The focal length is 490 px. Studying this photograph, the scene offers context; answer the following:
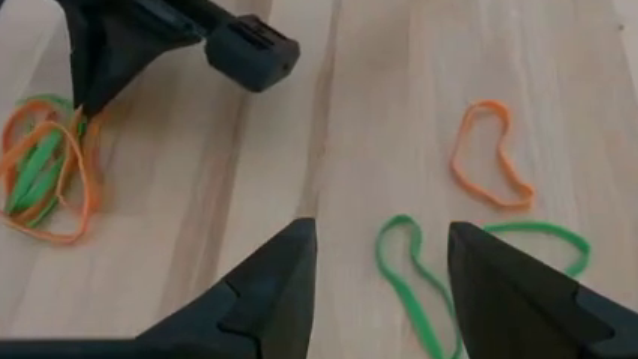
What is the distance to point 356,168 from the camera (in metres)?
0.271

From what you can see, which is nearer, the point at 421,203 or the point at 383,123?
the point at 421,203

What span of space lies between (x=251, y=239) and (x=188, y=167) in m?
0.057

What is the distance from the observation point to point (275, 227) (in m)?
0.258

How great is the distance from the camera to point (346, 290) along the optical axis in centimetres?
24.2

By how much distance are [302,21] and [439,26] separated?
0.090m

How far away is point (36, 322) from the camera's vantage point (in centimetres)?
24.2

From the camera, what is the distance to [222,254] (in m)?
0.253

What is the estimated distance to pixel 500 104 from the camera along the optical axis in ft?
0.935

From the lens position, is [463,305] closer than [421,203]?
Yes

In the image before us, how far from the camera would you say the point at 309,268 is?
9.1 centimetres

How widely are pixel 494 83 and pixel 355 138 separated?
0.313 feet

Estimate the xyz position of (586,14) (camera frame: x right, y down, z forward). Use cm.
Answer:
(18.1, -11.2, 31.3)

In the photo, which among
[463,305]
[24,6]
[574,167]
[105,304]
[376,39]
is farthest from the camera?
[24,6]

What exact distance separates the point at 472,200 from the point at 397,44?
114mm

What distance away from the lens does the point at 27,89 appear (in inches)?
11.92

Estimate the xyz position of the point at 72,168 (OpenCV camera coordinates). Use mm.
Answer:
(-137, -6, 277)
